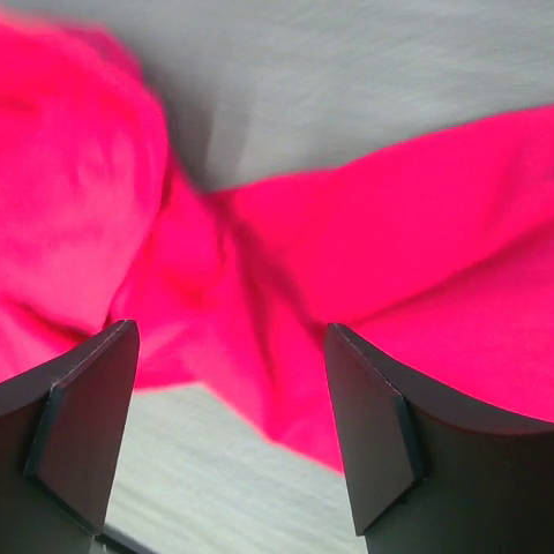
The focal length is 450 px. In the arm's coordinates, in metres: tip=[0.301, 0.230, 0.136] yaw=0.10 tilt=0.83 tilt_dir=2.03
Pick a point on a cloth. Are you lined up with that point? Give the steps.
Cloth: pixel (36, 216)
Spot straight below the gripper: (307, 286)
Gap right in the picture: about -0.170 m
Gap up in the picture: about 0.039 m
Picture right, in the arm's axes = (cos(yaw), sin(yaw)) = (cos(0.10), sin(0.10)) = (0.995, 0.100)
Picture up, in the arm's axes = (-sin(yaw), cos(yaw)) = (-0.100, 0.995)
Move = gap right * picture right + gap up * picture up = -0.170 * (0.995, 0.100) + 0.039 * (-0.100, 0.995) = (-0.173, 0.022) m
Goal = tip + move = (0.301, 0.230) + (-0.173, 0.022) = (0.128, 0.252) m
Distance to move = sqrt((-0.173)^2 + 0.022^2) = 0.174 m
Lined up (within 0.02 m)? 0.174 >= 0.02, so no
